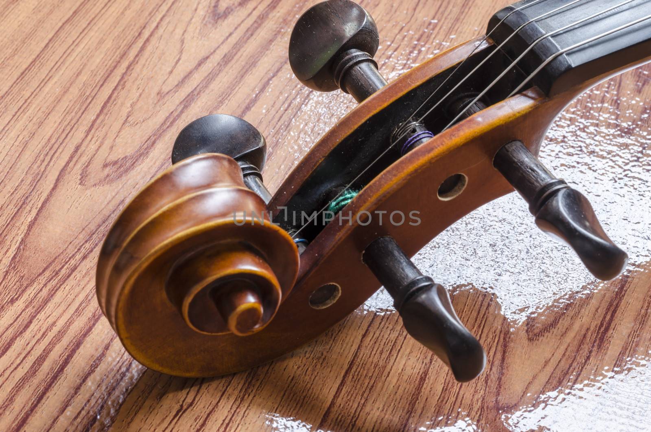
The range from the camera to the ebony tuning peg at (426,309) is 24 centimeters.
